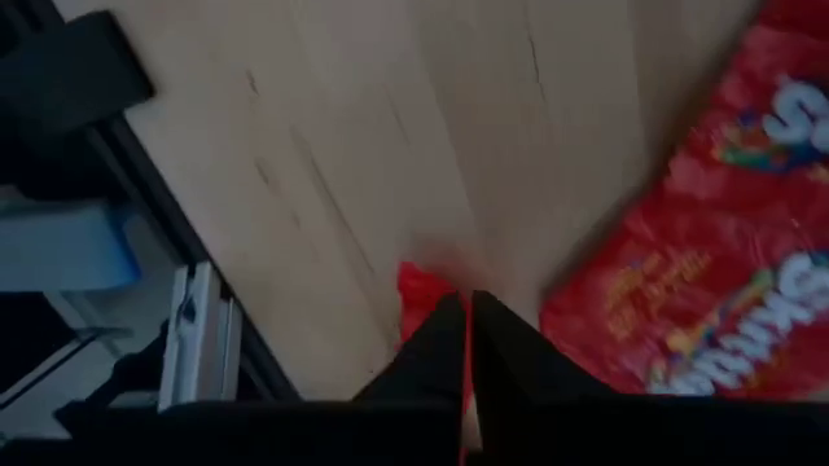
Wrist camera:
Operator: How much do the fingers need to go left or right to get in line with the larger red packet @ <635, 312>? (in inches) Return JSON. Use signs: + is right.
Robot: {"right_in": 1.8}
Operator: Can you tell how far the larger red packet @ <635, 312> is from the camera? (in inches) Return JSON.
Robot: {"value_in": 4.3}
